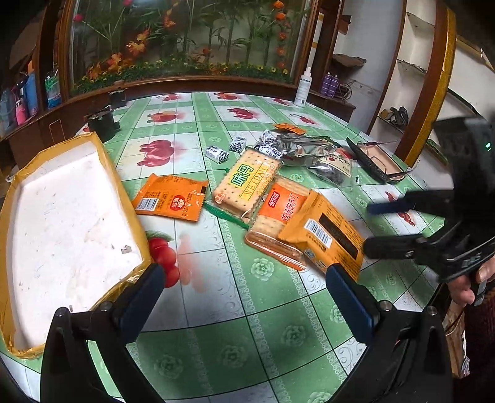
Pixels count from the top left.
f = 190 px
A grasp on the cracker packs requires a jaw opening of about 47 mm.
